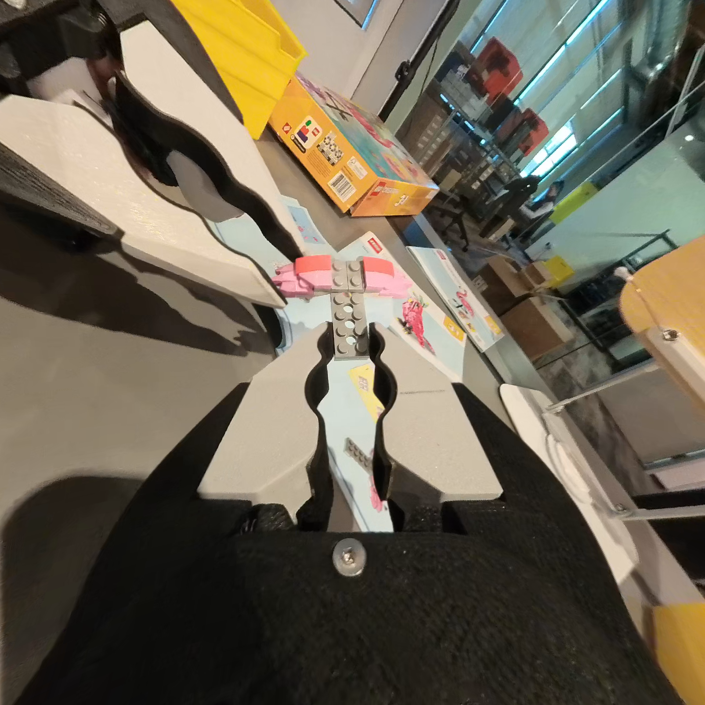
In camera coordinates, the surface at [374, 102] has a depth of 287 cm.
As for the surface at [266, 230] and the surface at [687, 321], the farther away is the surface at [687, 321].
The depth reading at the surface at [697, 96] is 399 cm.
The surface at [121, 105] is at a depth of 11 cm.
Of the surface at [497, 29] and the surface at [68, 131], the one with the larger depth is the surface at [497, 29].
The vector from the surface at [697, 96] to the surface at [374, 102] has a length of 470 cm.
